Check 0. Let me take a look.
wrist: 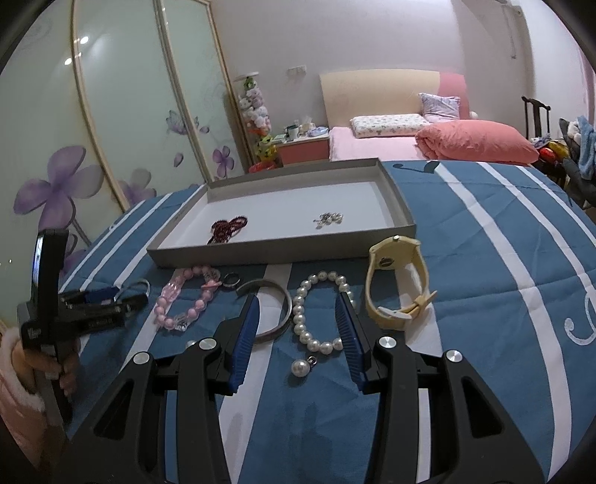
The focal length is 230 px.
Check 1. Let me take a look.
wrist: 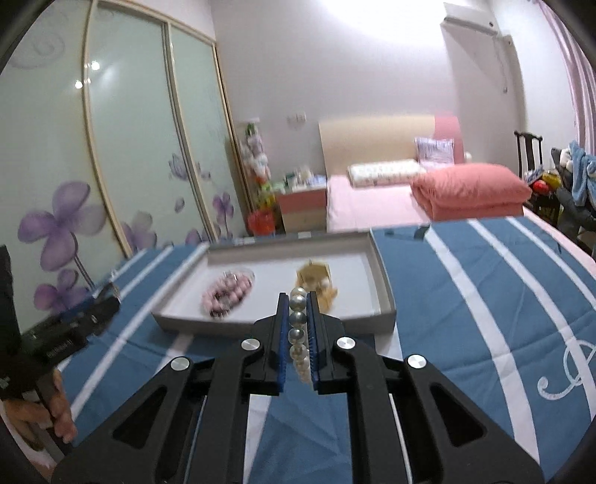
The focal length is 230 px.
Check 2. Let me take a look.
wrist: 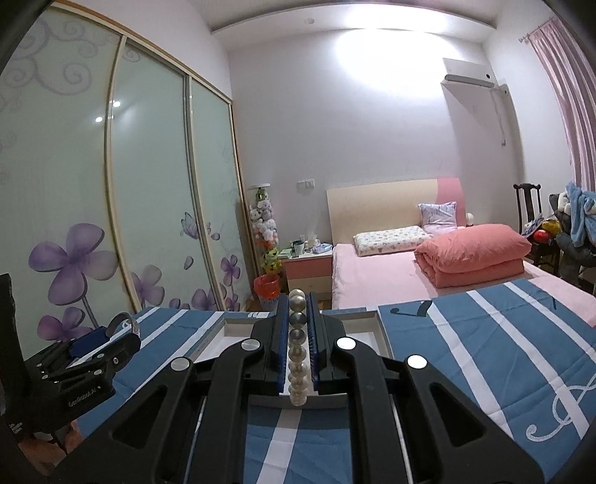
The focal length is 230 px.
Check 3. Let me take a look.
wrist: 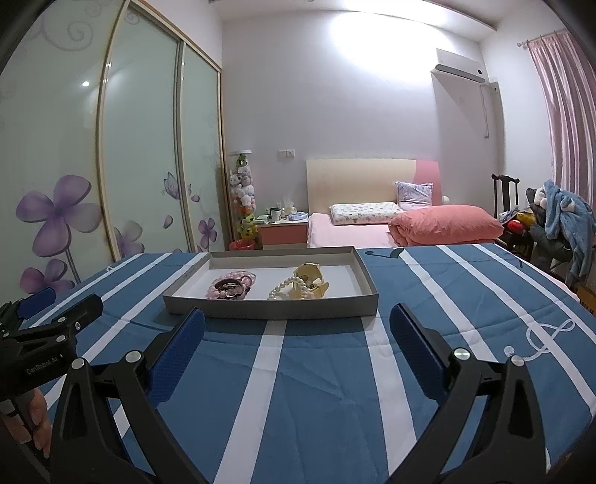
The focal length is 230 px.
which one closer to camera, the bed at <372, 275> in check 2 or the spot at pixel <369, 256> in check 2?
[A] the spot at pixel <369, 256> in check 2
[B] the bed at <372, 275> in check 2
B
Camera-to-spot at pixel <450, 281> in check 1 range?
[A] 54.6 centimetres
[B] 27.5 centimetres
B
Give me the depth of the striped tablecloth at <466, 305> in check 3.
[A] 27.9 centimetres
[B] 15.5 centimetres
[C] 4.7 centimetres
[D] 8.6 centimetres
A
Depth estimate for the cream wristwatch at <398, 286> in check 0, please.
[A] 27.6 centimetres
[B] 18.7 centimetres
B
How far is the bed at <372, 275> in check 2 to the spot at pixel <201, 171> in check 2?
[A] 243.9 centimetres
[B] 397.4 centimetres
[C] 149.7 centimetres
C
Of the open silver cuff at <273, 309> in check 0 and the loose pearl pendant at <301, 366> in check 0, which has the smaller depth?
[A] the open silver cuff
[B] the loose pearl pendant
B
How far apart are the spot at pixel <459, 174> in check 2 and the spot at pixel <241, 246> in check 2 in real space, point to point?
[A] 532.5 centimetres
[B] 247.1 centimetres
B
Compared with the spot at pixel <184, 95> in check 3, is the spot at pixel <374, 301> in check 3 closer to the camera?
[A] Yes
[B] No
A
